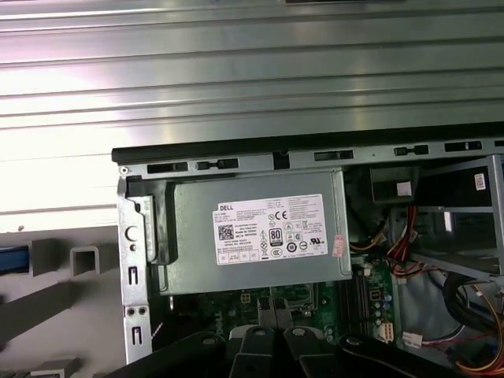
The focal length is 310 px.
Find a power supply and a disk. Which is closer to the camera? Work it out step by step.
Power supply: at (252, 235), depth ≈ 21.6 cm
Disk: at (12, 260), depth ≈ 30.4 cm
Comparison: 21.6 < 30.4
Closer to the camera: power supply
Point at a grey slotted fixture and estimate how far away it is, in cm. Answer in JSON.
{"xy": [56, 260], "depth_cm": 35.8}
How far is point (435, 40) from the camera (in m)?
0.392
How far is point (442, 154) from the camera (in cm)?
21.4
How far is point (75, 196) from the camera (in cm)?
37.0
